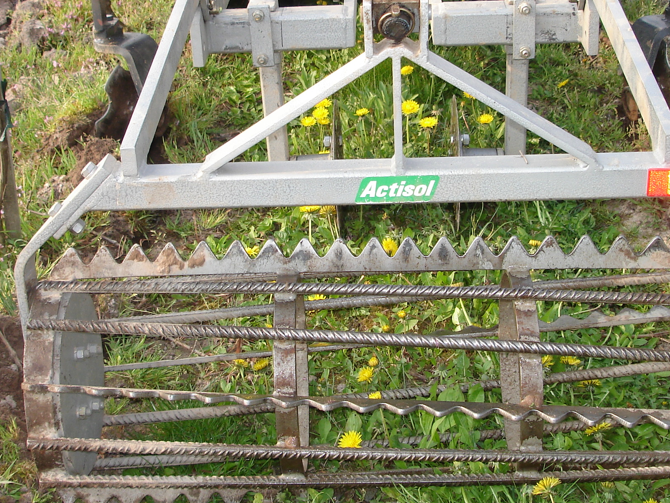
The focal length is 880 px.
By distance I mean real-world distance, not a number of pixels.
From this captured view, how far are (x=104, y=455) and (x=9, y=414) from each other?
52 cm

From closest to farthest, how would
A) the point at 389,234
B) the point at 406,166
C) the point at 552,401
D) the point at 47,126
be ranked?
the point at 406,166 → the point at 552,401 → the point at 389,234 → the point at 47,126

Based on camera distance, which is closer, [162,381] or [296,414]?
[296,414]

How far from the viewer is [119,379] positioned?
322cm

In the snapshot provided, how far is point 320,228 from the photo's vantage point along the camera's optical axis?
12.0 feet

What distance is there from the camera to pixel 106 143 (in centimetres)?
396

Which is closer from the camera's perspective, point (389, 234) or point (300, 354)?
point (300, 354)

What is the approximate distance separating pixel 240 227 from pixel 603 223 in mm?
1532

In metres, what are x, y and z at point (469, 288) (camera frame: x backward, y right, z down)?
(-2.56, 0.39, 0.11)

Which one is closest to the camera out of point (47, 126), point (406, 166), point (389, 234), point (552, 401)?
point (406, 166)

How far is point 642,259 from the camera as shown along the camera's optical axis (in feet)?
8.29

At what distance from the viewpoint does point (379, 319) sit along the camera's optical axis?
3.31 m

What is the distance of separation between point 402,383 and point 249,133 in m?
1.12

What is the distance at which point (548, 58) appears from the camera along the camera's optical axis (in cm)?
452

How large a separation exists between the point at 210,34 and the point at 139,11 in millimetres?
1973

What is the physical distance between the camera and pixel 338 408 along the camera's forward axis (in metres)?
2.90

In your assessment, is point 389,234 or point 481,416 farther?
point 389,234

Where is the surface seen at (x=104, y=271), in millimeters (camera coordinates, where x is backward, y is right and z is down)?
(-2580, -672, 56)

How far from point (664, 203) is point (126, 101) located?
2.41 meters

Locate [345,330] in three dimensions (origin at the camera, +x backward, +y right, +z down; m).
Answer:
(-2.70, 0.03, 0.24)

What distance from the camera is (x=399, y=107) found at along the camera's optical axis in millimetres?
2449

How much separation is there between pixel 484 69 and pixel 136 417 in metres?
2.54

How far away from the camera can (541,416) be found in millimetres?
2511
